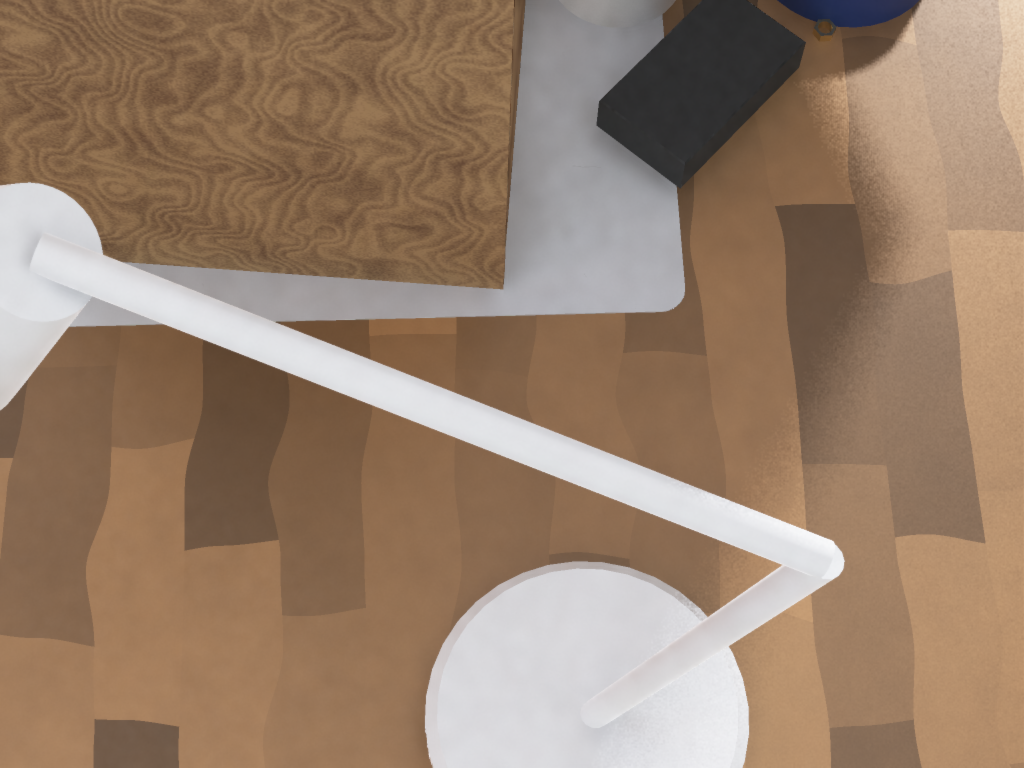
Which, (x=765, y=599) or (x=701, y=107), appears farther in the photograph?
(x=701, y=107)

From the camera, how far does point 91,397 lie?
884 millimetres

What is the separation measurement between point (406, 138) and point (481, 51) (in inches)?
2.82

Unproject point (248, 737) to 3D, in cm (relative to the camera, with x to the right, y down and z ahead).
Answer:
(-10.9, 14.6, 82.2)

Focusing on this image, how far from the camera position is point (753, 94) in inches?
36.60

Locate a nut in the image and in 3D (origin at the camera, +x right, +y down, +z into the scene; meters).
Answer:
(827,25), at (0.154, -0.175, 0.972)

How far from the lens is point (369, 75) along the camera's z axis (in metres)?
0.756

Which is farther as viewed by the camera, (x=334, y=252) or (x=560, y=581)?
(x=334, y=252)

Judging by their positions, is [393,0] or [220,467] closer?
[393,0]

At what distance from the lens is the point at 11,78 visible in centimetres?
77.6

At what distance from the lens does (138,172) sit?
32.90 inches

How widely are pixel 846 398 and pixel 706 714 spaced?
0.548 ft

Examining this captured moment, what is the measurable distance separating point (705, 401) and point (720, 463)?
30mm

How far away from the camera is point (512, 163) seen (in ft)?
3.076

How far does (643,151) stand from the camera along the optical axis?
93.2 cm

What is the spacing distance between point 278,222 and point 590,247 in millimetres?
148

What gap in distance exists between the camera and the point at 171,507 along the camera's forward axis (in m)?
0.863

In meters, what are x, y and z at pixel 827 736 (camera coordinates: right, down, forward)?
(0.131, 0.147, 0.827)
